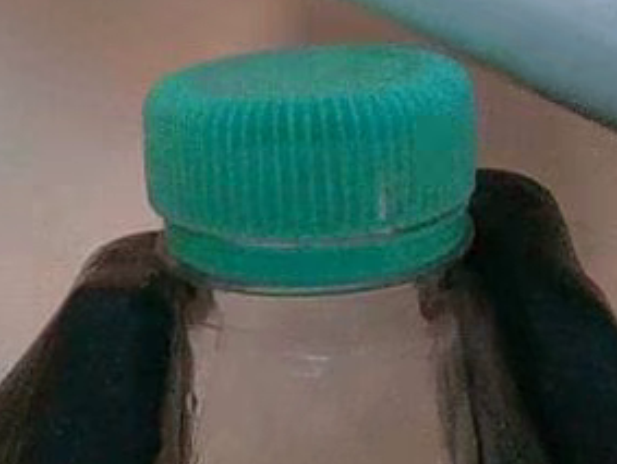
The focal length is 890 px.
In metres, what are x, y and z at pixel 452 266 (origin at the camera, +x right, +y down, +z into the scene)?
(0.012, 0.003, 0.079)

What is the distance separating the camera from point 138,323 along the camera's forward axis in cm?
7.4

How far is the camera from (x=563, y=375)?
0.216 ft

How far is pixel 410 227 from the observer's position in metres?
0.07

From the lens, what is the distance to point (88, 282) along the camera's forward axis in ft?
0.27

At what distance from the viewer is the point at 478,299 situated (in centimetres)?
7.6

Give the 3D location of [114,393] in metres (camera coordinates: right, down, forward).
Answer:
(-0.014, 0.012, 0.065)

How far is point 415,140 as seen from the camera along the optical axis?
7.2 centimetres

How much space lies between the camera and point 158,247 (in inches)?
3.25

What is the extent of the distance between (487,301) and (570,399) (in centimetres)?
1.3

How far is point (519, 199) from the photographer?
0.281 feet

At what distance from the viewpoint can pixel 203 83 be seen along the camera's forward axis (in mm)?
77

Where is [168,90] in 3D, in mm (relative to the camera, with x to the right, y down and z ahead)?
(-12, -13, 77)
